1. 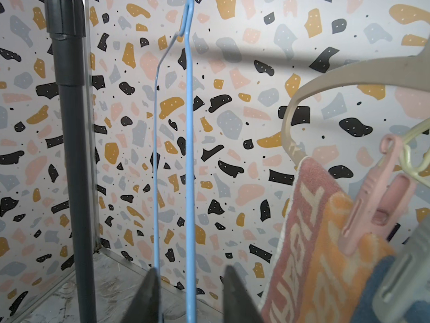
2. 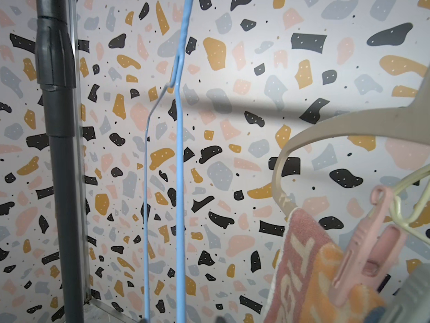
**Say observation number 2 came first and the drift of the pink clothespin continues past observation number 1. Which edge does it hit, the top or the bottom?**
the top

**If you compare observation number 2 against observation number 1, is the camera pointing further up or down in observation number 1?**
down

